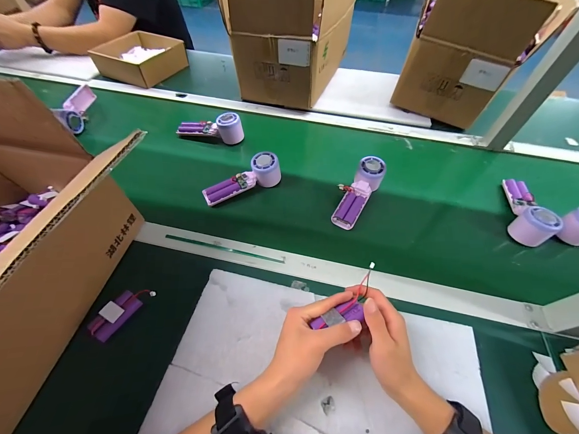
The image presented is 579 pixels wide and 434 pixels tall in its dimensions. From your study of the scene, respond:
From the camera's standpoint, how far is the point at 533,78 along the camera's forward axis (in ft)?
1.69

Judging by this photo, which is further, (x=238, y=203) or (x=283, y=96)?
(x=283, y=96)

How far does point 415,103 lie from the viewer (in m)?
0.67

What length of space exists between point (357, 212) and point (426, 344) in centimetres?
23.8

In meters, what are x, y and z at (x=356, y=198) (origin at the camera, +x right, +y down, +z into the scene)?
(0.132, -0.037, 0.500)

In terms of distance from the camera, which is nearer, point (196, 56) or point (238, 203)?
point (238, 203)

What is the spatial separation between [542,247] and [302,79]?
2.075 ft

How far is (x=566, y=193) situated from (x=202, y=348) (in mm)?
862

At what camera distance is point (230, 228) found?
540mm

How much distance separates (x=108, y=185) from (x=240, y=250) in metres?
0.22

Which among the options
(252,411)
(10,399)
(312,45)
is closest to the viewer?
(252,411)

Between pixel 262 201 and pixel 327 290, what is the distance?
257 millimetres

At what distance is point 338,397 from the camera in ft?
1.06

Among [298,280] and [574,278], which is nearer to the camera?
[298,280]

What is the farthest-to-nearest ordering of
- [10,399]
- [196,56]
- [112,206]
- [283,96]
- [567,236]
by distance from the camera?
[196,56]
[283,96]
[567,236]
[112,206]
[10,399]

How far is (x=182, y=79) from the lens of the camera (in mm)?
822

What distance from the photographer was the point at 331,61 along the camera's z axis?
2.322 ft

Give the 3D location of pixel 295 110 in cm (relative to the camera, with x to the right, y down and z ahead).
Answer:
(1.8, -30.1, 71.3)

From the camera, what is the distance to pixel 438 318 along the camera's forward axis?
0.38 metres

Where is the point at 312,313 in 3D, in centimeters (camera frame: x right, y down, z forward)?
(2.9, 11.9, 31.4)

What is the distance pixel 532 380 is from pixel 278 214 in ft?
1.59

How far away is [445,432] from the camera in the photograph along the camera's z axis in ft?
0.86

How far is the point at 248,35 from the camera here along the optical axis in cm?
61.2
